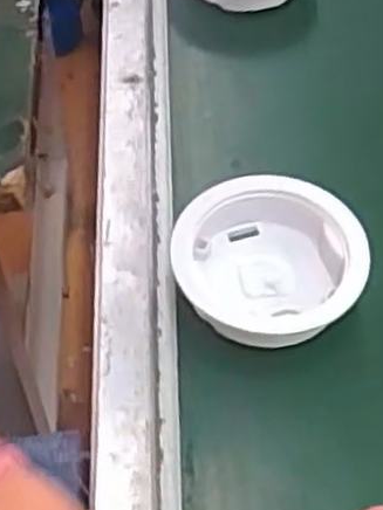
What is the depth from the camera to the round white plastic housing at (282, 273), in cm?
33.9
